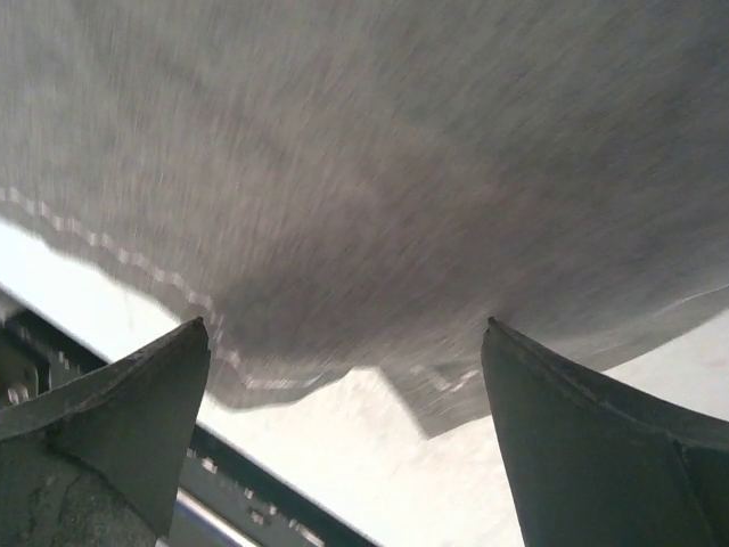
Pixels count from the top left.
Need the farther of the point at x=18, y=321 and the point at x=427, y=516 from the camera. the point at x=18, y=321
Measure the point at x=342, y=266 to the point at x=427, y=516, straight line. 0.143 metres
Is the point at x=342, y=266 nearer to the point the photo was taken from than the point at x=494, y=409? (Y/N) N
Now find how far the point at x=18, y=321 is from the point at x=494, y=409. 0.331 metres
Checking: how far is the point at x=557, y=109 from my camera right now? 0.156 metres
